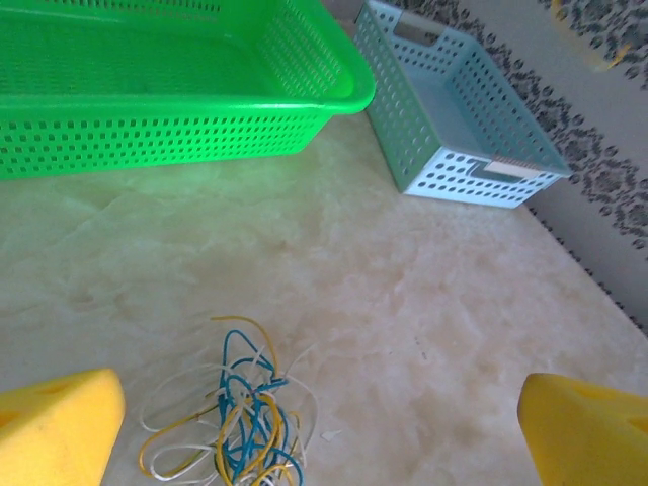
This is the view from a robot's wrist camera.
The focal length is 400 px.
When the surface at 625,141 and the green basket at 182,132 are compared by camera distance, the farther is the surface at 625,141.
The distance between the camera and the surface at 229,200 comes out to 13.7 inches.
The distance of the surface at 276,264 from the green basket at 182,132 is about 4.9 inches.
